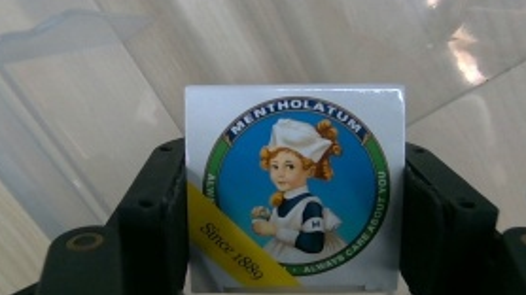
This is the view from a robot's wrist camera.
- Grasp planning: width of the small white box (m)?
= 0.044
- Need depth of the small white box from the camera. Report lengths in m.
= 0.083
